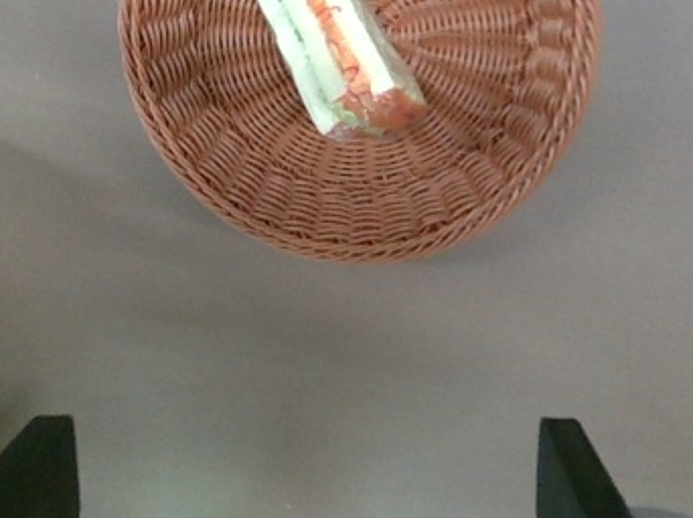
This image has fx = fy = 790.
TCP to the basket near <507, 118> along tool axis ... 373 millimetres
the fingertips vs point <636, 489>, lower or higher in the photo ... higher
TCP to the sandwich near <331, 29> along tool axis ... 290 millimetres
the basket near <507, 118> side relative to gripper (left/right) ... right
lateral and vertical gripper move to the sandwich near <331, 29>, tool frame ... 9 millimetres to the left, 88 millimetres up
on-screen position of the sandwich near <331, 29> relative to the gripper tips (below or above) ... above
